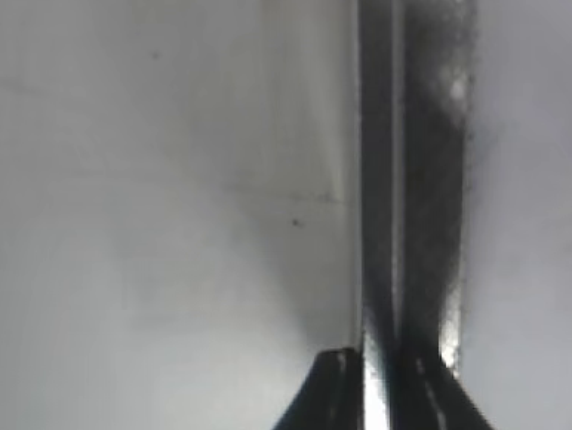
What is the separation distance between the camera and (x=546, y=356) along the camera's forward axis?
0.12 m

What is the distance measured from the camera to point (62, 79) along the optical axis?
102 millimetres

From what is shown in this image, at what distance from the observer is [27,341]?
114 millimetres

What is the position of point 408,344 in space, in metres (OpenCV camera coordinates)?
(0.021, 0.022, 0.121)

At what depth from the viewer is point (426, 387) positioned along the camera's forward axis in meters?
0.10

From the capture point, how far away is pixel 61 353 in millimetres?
114

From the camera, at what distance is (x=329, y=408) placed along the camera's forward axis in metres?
0.10

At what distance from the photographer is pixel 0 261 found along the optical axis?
0.11 m

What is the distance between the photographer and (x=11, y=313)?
0.371ft

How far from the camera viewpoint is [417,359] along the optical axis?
4.28 inches
